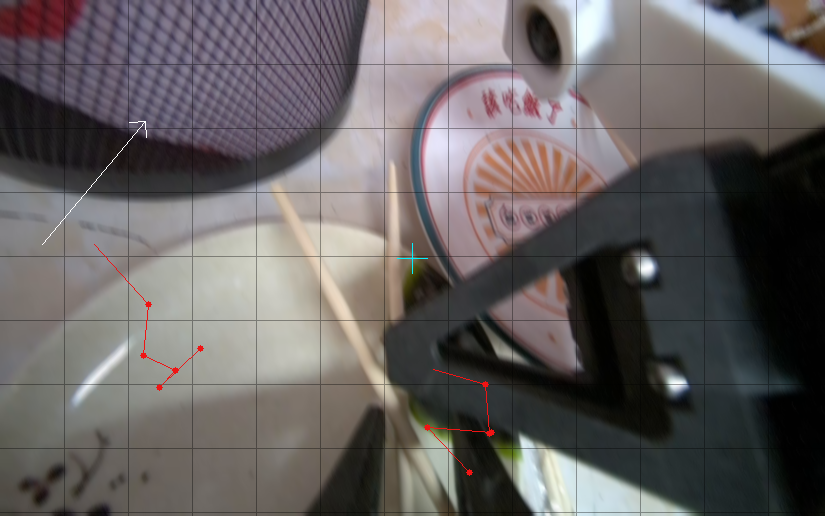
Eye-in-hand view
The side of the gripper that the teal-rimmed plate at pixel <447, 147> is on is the right.
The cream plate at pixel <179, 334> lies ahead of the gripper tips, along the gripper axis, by 14 mm.
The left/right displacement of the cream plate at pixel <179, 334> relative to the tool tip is 81 mm left.
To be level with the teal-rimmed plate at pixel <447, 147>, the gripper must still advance 115 mm.
